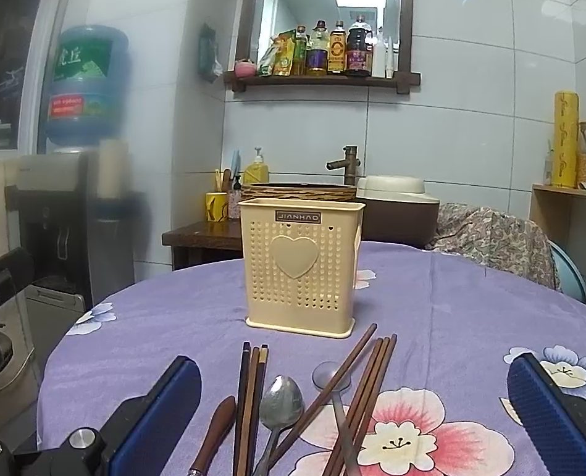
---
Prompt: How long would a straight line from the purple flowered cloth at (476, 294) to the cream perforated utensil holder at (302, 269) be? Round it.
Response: 32 cm

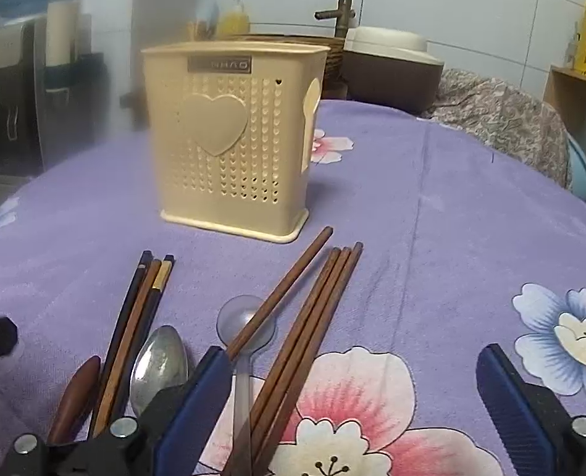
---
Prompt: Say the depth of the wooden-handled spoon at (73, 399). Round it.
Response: 16 cm

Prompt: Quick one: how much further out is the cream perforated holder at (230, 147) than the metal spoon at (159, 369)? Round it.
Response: 10 cm

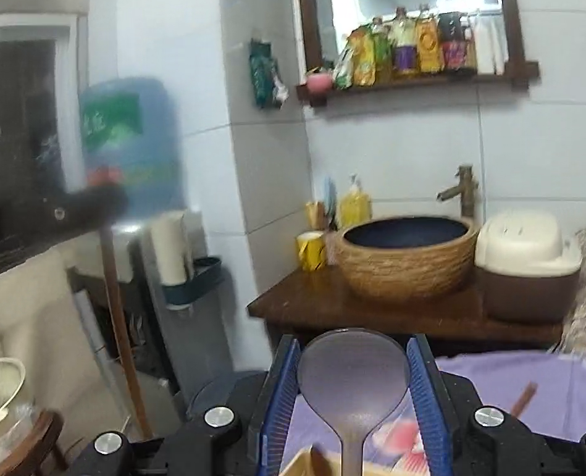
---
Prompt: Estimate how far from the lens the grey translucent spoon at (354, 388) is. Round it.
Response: 11 cm

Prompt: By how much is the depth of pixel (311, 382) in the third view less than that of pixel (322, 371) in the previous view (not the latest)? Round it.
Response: 9 cm

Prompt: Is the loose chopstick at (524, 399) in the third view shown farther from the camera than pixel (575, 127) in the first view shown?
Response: No

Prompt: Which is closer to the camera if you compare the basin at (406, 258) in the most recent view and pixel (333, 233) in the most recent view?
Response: The basin at (406, 258) in the most recent view

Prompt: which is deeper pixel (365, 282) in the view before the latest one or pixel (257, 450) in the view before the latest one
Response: Pixel (365, 282) in the view before the latest one

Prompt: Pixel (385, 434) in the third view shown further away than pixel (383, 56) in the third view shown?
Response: No

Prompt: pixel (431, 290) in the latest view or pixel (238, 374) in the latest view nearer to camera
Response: Pixel (431, 290) in the latest view

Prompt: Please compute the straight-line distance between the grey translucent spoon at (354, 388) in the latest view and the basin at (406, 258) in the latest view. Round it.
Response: 72 cm

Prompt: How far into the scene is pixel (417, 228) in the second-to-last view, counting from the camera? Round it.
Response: 34 cm

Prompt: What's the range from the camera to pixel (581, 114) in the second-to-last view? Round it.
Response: 102 cm

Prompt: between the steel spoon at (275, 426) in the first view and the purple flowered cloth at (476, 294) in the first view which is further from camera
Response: The purple flowered cloth

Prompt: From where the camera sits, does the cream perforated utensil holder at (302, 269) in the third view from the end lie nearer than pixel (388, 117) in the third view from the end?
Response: Yes

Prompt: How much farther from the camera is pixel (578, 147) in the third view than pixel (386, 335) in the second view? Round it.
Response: 63 cm

